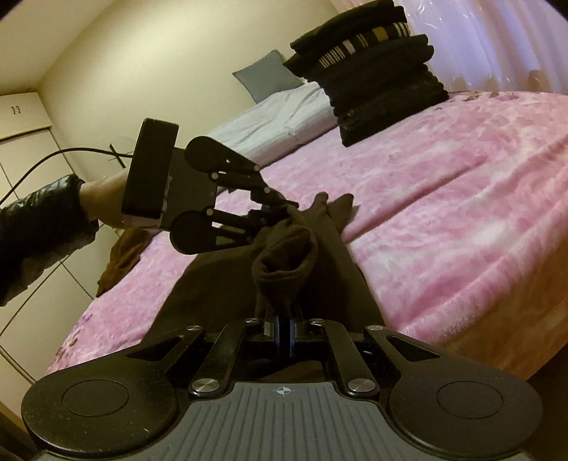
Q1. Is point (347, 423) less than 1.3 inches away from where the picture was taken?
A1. no

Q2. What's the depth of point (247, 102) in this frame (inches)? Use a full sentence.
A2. Looking through the camera, point (247, 102) is about 73.2 inches away.

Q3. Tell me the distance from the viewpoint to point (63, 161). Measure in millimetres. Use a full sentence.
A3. Looking through the camera, point (63, 161) is about 1752 millimetres away.

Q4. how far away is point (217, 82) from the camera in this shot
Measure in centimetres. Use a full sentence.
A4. The range from the camera to point (217, 82) is 177.5 centimetres.

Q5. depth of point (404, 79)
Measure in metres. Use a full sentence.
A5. Point (404, 79) has a depth from the camera of 0.558 metres.

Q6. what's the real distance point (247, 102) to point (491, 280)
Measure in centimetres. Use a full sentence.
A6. The real-world distance between point (247, 102) and point (491, 280) is approximately 208.8 centimetres.

